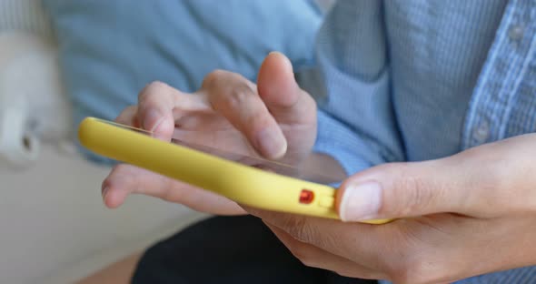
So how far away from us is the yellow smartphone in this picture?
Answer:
11.6 in
